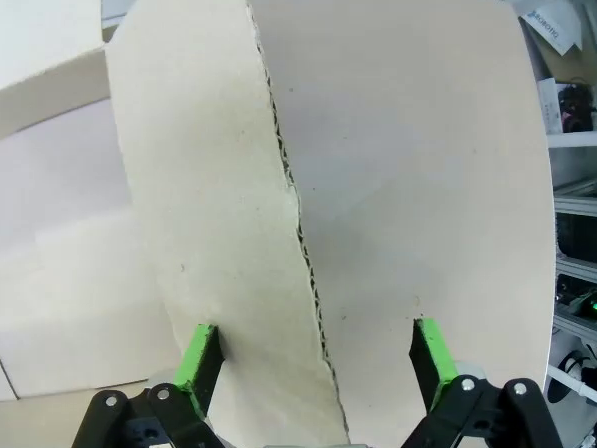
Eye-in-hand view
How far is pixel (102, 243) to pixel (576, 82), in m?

Straight line: 1.899 metres.

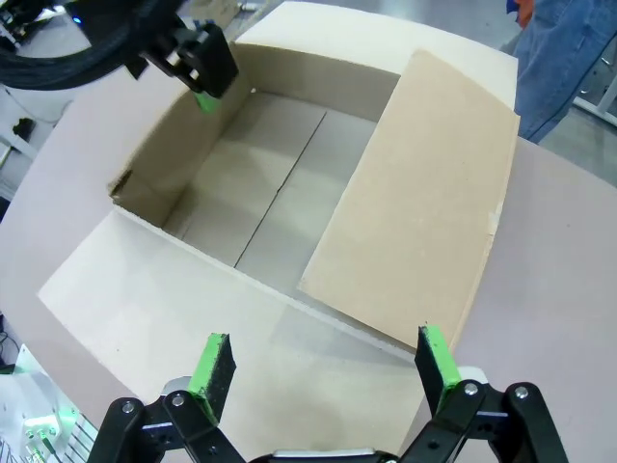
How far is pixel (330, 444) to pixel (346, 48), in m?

Straight line: 0.381 metres.

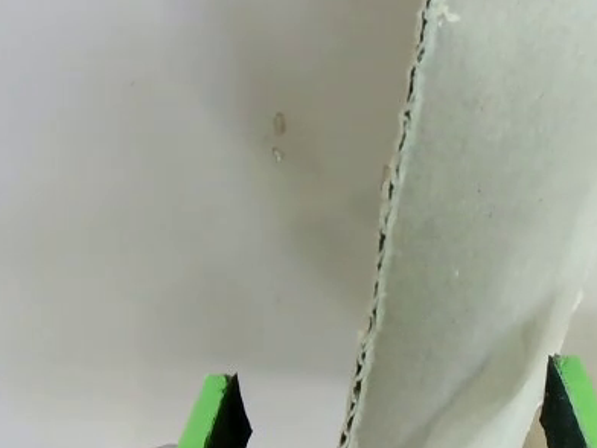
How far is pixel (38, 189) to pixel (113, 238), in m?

Straight line: 0.048 metres.

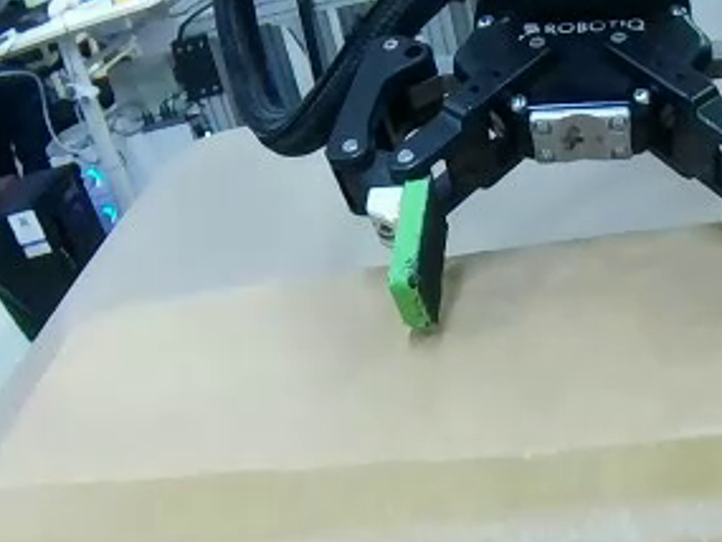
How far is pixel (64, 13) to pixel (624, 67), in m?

Straight line: 2.141 metres.

